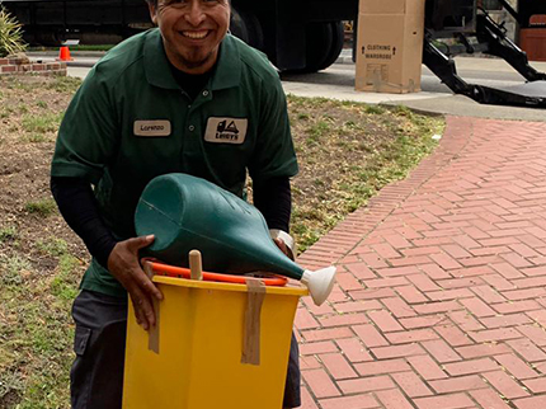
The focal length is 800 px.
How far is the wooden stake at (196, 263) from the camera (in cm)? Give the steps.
Opposite edges: (194, 249), (197, 280)
Real span ≈ 6.3 cm
Span in the image = √((197 − 194)² + (280 − 249)²) = 31 px
Distance = focal length × real span / span in the image = 800 × 6.3 / 31 = 162.6 cm
